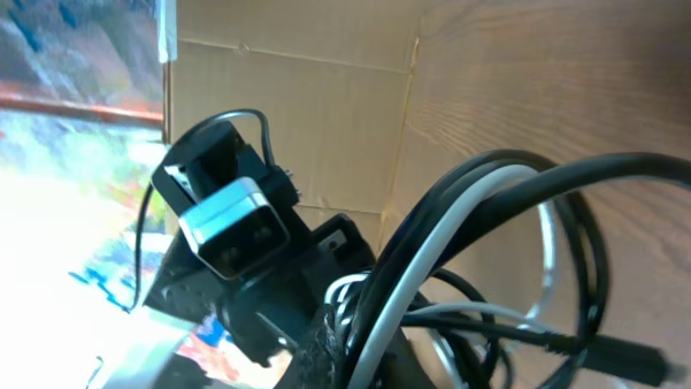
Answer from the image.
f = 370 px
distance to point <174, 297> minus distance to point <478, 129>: -24.6 centimeters.
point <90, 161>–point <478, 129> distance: 93.6 centimeters.
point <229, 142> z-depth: 25.4 centimeters.
